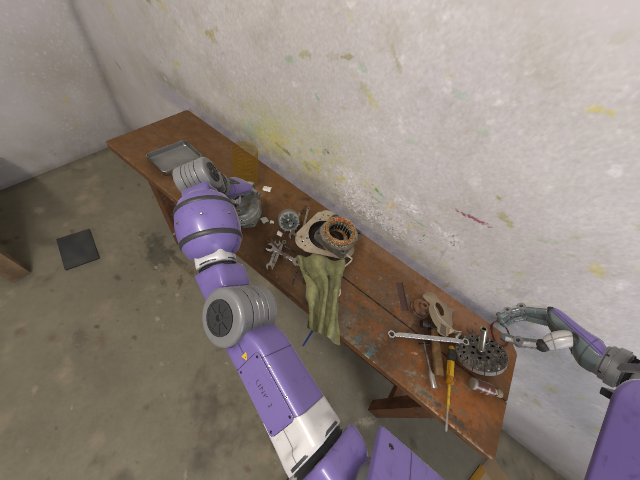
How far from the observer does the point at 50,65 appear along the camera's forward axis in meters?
1.278

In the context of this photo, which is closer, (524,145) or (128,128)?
(524,145)

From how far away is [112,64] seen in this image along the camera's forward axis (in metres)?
1.345

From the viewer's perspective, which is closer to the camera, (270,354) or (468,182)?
(270,354)

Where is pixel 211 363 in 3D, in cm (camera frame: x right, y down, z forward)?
(-47.9, 54.6, 116.3)

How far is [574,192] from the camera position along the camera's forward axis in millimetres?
533

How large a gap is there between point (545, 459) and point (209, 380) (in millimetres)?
1545

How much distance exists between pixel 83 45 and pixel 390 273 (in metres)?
1.855

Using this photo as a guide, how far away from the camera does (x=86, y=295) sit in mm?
1212

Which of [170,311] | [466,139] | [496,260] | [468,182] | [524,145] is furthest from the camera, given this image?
[170,311]

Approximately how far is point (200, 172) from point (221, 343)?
0.313 m

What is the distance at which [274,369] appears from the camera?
14.45 inches

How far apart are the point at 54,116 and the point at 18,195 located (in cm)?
46.5

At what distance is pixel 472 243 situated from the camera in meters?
0.742

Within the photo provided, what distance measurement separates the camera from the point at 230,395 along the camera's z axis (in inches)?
43.82

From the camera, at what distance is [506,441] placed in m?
1.228

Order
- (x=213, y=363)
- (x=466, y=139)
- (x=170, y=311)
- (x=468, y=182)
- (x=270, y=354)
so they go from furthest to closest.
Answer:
(x=170, y=311)
(x=213, y=363)
(x=468, y=182)
(x=466, y=139)
(x=270, y=354)

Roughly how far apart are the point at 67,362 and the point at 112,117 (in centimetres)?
140.0

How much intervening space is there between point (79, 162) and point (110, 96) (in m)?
0.442

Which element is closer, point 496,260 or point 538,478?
point 496,260

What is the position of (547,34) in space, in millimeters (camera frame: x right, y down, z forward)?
(370, -334, 428)

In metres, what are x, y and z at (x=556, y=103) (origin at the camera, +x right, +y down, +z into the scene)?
(0.422, -0.244, 0.470)

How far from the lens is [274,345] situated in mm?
396
